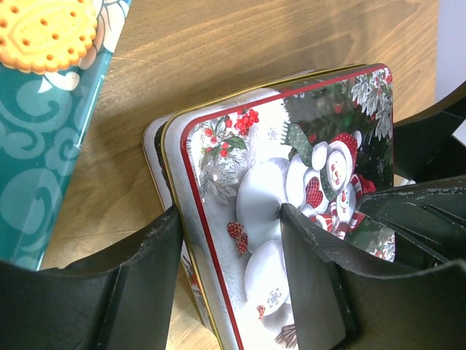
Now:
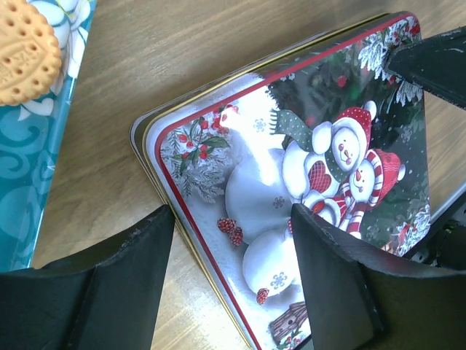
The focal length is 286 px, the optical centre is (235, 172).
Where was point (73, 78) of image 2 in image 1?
[110, 52]
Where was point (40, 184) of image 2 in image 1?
[62, 164]
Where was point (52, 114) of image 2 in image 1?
[78, 89]
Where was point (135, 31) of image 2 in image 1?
[160, 17]
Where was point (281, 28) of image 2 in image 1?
[279, 36]
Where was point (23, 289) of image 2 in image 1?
on the gripper
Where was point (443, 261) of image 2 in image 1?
hidden
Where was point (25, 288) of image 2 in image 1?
on the gripper
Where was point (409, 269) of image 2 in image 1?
on the gripper
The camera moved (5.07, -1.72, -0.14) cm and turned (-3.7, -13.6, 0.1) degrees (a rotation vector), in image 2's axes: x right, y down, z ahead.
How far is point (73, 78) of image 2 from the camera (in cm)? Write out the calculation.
Match in image 1: (110, 52)
Lens distortion: small
Without the rotation = (110, 52) rotated by (3.7, 13.6, -0.1) degrees = (182, 39)
Shift in x = 182 - 73 = 109 px
Pixels from centre = 182 - 235 = -53 px
Depth = (focal length · move right - pixels from centre · move ahead) / shift = (286 · 5.07 - (-53) · (-0.14)) / 109 = (1450.02 - 7.42) / 109 = 1442.6 / 109 = 13.2 cm
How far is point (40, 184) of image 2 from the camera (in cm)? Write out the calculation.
Match in image 1: (62, 164)
Lens distortion: small
Without the rotation = (62, 164) rotated by (3.7, 13.6, -0.1) degrees = (144, 147)
Shift in x = 144 - 40 = 104 px
Pixels from centre = 144 - 235 = -91 px
Depth = (focal length · move right - pixels from centre · move ahead) / shift = (286 · 5.07 - (-91) · (-0.14)) / 104 = (1450.02 - 12.74) / 104 = 1437.28 / 104 = 13.8 cm
